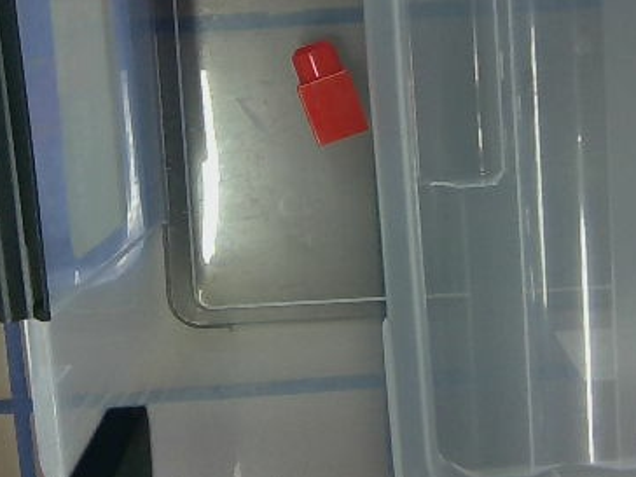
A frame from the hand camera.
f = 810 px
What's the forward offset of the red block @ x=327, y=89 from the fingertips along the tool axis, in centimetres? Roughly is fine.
31
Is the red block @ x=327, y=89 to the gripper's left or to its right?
left
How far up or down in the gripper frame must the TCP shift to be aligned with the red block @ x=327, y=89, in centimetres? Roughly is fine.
up 5
